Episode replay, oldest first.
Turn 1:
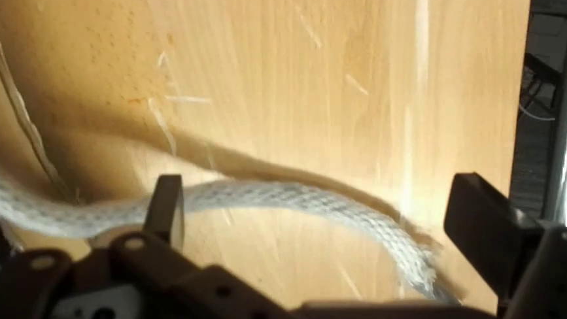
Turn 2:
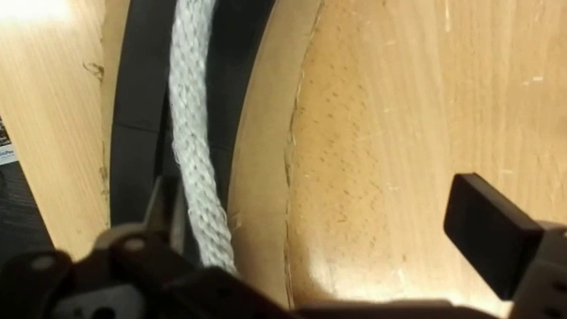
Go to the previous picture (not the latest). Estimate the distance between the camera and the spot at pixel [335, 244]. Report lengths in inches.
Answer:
Estimated at 14.2 inches.
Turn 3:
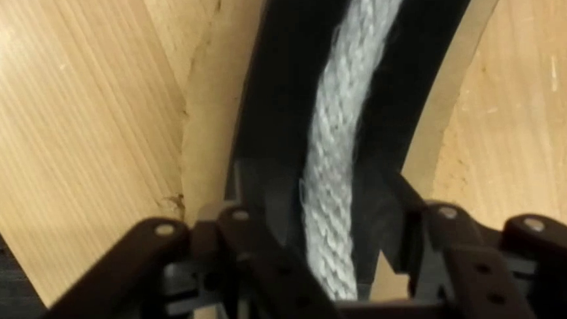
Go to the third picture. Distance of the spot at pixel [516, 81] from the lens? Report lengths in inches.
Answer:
About 10.5 inches.
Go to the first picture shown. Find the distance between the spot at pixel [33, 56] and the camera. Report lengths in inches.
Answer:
Maybe 10.8 inches.
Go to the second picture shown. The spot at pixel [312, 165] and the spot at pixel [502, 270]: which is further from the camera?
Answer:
The spot at pixel [312, 165] lies farther out.
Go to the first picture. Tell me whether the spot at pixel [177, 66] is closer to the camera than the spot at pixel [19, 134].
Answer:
no
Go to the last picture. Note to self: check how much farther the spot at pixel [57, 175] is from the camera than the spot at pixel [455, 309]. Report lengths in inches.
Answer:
I'd say 6.3 inches.
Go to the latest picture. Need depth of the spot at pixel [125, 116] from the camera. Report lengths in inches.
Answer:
9.7 inches from the camera.
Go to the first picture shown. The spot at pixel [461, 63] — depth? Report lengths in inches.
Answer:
Maybe 11.9 inches.
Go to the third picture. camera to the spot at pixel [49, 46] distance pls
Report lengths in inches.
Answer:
Looks like 9.2 inches.
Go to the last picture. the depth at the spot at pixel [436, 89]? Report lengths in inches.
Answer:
Its depth is about 7.1 inches.
